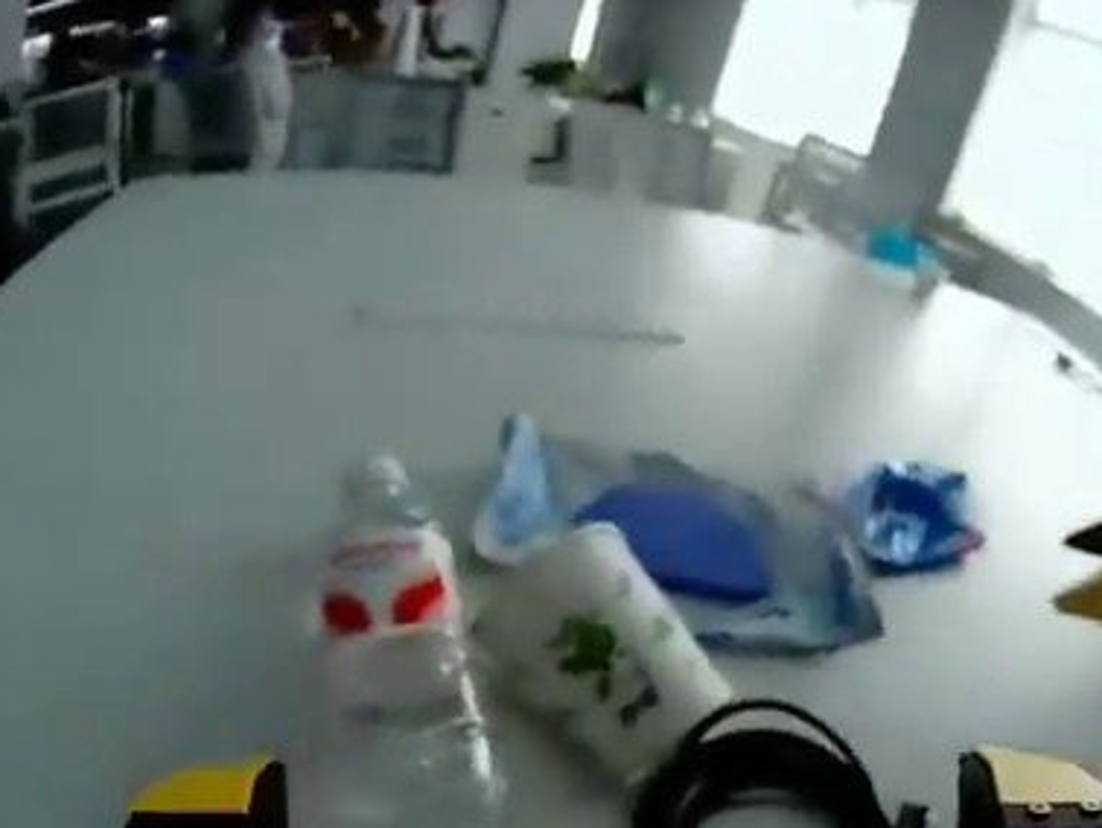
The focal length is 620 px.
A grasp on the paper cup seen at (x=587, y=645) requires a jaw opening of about 6.7 cm.
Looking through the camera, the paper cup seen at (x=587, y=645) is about 20.8 cm away.
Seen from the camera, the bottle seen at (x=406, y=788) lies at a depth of 18.5 cm.
